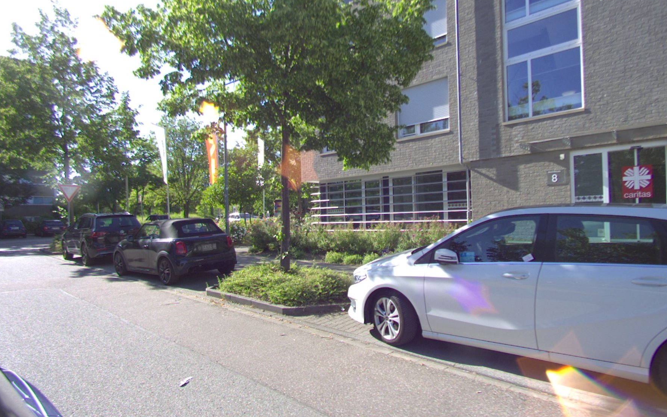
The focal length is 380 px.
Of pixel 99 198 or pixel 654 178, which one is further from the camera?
pixel 99 198

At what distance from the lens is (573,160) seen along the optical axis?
10151mm

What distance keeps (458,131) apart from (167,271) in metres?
9.39

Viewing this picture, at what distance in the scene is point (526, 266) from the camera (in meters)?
3.39

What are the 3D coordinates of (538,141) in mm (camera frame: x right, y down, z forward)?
(5784, -1841, 10610)

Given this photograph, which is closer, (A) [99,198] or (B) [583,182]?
(B) [583,182]

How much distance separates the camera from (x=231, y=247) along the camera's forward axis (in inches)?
356

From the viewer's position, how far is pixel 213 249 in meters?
8.72

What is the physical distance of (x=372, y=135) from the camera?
5.50 meters

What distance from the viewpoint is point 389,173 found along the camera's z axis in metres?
14.5

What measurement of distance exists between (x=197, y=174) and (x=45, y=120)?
1430 inches

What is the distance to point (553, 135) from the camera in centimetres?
1036

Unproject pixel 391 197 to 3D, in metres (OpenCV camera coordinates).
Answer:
(2.26, -0.40, 14.53)

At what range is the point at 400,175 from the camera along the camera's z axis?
46.8 ft

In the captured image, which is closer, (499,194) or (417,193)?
(499,194)

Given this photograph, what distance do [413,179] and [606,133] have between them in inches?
233

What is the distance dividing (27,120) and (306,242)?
41.1ft

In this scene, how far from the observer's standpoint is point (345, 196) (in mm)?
16132

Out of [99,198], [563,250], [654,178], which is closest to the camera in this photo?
[563,250]

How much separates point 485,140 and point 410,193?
10.6 feet

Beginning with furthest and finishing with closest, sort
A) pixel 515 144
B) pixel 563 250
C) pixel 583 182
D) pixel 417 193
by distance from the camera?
pixel 417 193, pixel 515 144, pixel 583 182, pixel 563 250

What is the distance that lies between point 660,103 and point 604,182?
6.82 ft

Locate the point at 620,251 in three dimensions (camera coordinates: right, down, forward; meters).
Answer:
(2.24, 0.32, 2.92)
